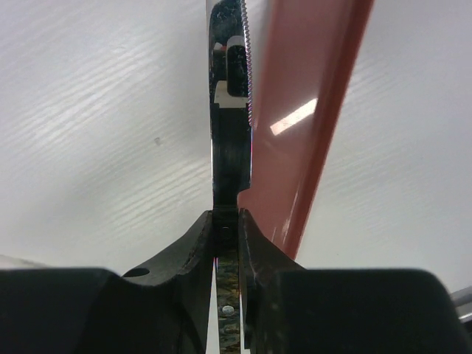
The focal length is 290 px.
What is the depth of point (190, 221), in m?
0.20
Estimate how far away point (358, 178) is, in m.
0.20
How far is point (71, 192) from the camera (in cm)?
18.9
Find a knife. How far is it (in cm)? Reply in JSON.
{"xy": [230, 88], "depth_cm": 11.4}
